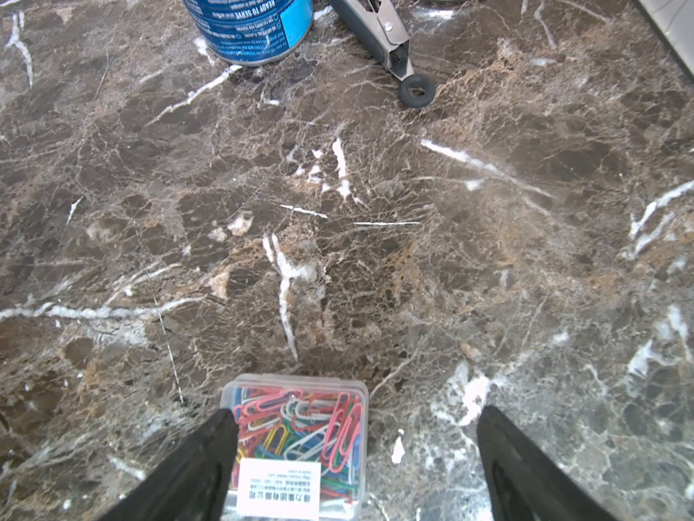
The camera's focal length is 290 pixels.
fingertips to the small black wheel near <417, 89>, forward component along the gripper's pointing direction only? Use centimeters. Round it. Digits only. 16
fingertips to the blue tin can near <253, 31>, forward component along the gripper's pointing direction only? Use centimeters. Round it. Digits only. 16
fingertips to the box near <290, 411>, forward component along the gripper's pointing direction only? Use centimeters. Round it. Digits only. 3
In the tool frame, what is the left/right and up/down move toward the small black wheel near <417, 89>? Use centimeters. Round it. right 4 / up 10
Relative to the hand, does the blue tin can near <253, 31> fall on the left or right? left
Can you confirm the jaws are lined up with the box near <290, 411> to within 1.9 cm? no
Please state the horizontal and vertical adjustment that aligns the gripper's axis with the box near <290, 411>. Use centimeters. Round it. left 3 / down 3
